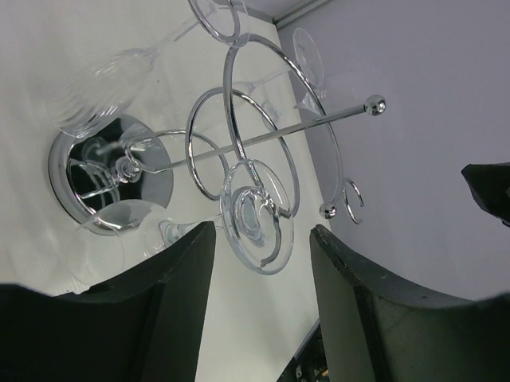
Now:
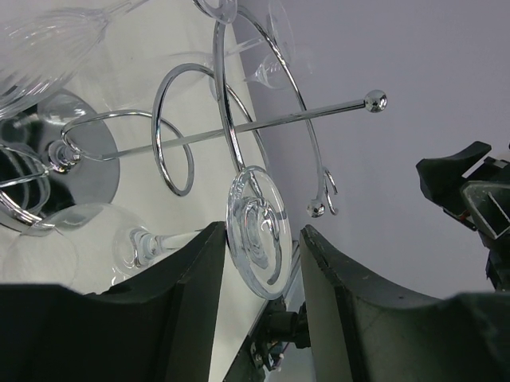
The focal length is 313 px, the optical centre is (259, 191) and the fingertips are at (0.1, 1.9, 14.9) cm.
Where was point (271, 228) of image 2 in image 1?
[270, 211]
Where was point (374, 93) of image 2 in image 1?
[372, 98]
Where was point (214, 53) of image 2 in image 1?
[227, 73]
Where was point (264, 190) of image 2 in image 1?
[264, 181]
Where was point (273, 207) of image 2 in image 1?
[273, 196]
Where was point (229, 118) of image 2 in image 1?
[234, 122]
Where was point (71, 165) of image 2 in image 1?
[133, 176]
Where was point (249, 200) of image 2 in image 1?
[245, 189]
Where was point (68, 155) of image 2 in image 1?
[130, 168]
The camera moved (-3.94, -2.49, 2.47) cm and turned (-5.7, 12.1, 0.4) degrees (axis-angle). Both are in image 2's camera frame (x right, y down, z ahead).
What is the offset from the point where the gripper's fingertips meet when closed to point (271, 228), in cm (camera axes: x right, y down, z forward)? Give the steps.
Same point in image 1: (270, 211)
Lens distortion: small
With the camera's turn undone = (270, 211) rotated by (5.7, -12.1, -0.4) degrees = (203, 180)
Disparity in x = 203 - 271 = -68 px
Pixels from centre = 203 - 259 = -56 px
Depth = (focal length * move right - pixels from centre * move ahead) / disparity = (313 * (-3.94) - (-56) * 2.47) / (-68) = (-1233.22 - (-138.32)) / (-68) = -1094.9 / (-68) = 16.1 cm
Right of the camera = (x - centre x) * depth / focal length = (271 - 259) * 16.1 / 313 = 0.6 cm
Down from the camera = (y - centre y) * depth / focal length = (228 - 191) * 16.1 / 313 = 1.9 cm
Offset = (right, down, depth) - fingertips = (0.6, 1.9, 16.1) - (0.1, 1.9, 14.9) = (0.5, 0.0, 1.2) cm
Would the fingertips close on that exact spot? maybe
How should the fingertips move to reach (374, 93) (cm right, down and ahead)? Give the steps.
Same point in image 1: (372, 98)
Lens distortion: small
With the camera's turn undone = (372, 98) rotated by (5.7, -12.1, -0.4) degrees = (303, 68)
Disparity in x = 303 - 374 = -71 px
Pixels from centre = 303 - 259 = 44 px
Depth = (focal length * move right - pixels from centre * move ahead) / disparity = (313 * (-3.94) - 44 * 2.47) / (-71) = (-1233.22 - 108.68) / (-71) = -1341.9 / (-71) = 18.9 cm
Right of the camera = (x - centre x) * depth / focal length = (374 - 259) * 18.9 / 313 = 6.9 cm
Down from the camera = (y - centre y) * depth / focal length = (93 - 191) * 18.9 / 313 = -5.9 cm
Offset = (right, down, depth) - fingertips = (6.9, -5.9, 18.9) - (0.1, 1.9, 14.9) = (6.8, -7.8, 4.0) cm
Would the fingertips close on that exact spot? no
